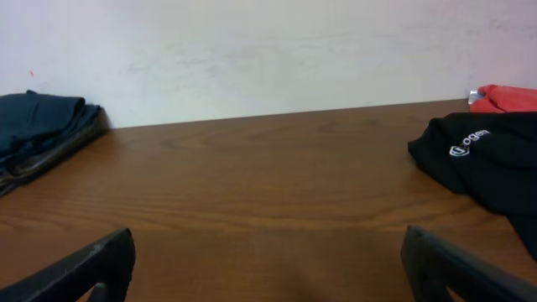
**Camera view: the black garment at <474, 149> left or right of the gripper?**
Right

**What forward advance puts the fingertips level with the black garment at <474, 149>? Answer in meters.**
0.225 meters

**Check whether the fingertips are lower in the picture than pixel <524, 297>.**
No

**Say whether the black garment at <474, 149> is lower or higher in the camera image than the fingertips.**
Higher

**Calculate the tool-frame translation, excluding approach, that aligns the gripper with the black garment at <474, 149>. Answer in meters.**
Right by 0.249 meters, down by 0.063 meters

